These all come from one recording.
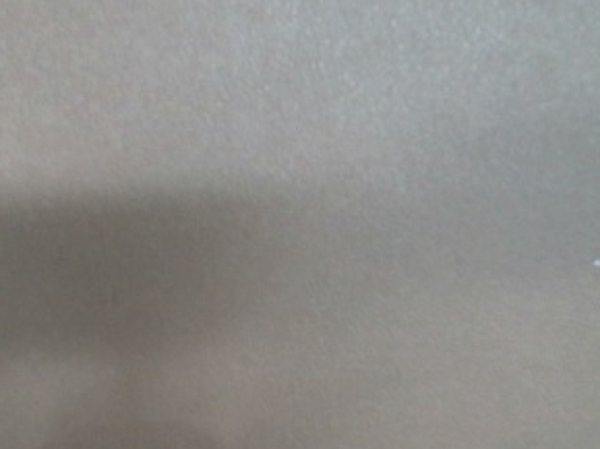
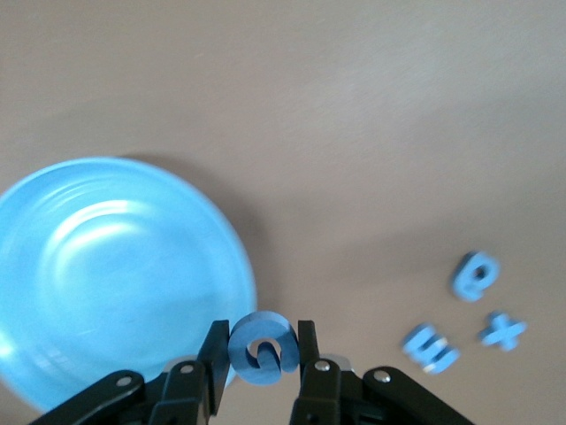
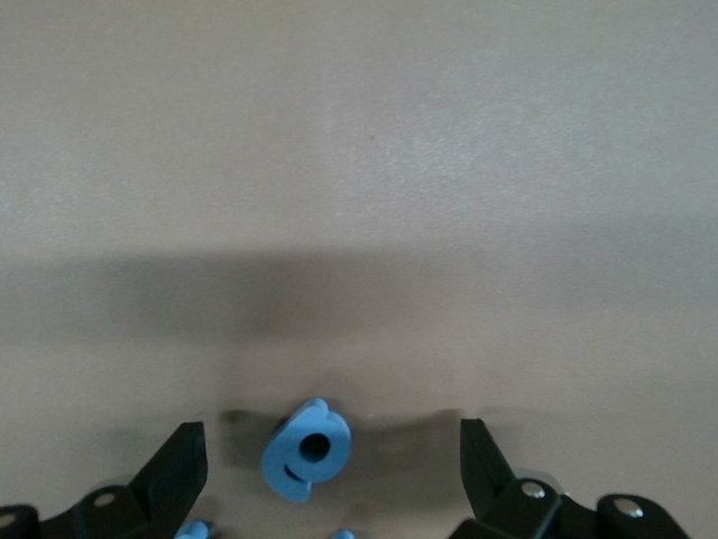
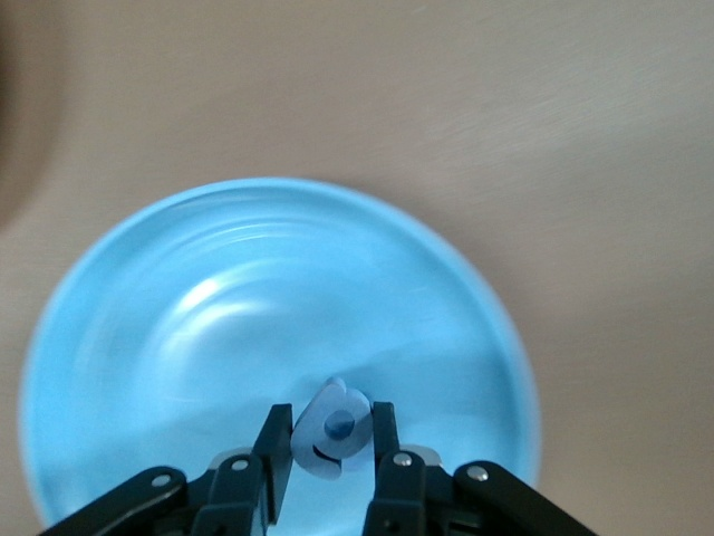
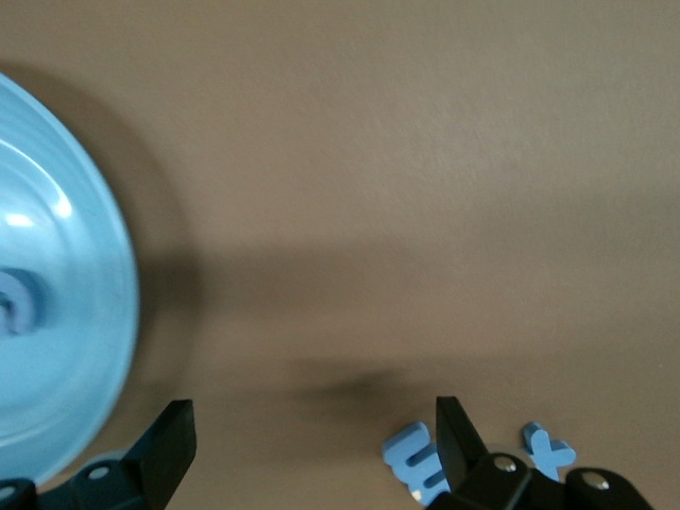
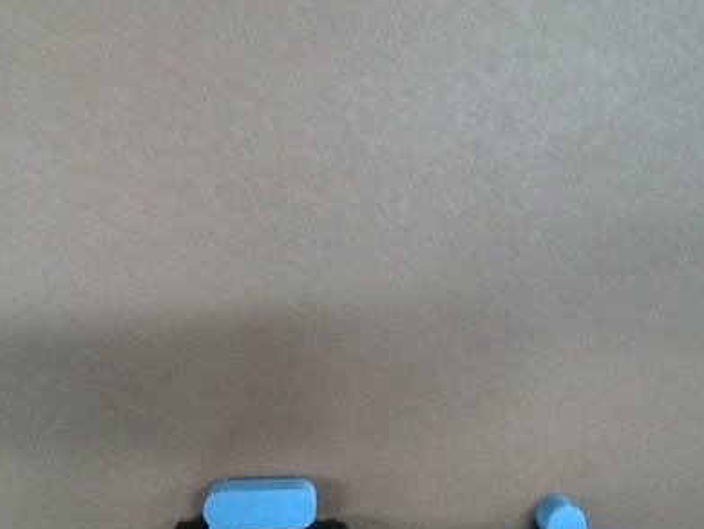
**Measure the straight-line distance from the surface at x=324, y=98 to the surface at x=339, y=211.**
24 millimetres

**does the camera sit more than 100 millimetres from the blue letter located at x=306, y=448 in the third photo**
yep

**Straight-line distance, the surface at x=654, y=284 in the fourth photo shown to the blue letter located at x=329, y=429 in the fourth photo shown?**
145 millimetres

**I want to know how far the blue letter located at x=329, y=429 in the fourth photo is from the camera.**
146 millimetres

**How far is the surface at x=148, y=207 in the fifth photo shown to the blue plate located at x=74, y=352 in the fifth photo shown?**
74 millimetres

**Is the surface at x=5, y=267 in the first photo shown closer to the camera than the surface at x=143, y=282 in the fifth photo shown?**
yep

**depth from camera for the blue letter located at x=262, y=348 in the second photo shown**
146 millimetres

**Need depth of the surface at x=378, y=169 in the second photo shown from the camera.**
244 millimetres

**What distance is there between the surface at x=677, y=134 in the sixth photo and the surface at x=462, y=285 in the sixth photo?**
56 millimetres

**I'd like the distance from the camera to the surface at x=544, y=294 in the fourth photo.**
181 millimetres

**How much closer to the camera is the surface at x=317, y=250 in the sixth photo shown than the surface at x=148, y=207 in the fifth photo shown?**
33 millimetres

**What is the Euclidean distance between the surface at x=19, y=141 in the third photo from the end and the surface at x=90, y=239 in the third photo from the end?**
53 millimetres

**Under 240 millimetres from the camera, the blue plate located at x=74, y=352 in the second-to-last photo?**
yep

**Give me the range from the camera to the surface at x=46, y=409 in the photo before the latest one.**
187 millimetres

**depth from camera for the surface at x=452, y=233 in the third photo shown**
146 millimetres

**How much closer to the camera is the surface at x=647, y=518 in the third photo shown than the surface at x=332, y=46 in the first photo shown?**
54 millimetres

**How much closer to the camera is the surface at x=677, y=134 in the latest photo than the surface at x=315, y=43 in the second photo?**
75 millimetres

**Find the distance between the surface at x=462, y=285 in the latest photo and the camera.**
155 millimetres

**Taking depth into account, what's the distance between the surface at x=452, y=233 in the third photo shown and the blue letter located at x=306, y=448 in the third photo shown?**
90 millimetres

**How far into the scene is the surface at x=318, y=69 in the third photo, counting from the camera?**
141 millimetres

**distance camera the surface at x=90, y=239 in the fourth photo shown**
189 millimetres

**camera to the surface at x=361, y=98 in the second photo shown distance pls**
236 millimetres

